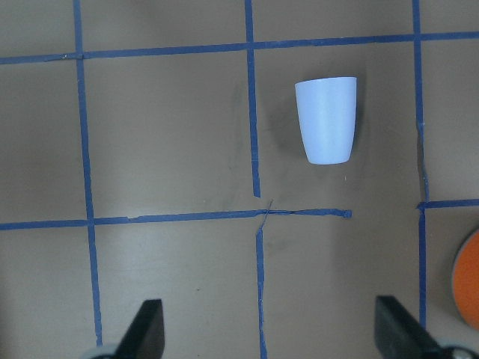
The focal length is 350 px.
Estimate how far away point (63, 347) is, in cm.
52.0
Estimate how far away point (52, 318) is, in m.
0.52
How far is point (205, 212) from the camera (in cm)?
50.7
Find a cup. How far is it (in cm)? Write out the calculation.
Pixel: (325, 100)
Endpoints: (325, 79), (332, 163)
Size in pixels = sqrt((332 - 325)**2 + (163 - 79)**2) = 84 px
True size ~ 10.6 cm
Depth = focal length * true size / size in pixels = 350 * 10.6 / 84 = 44.2 cm
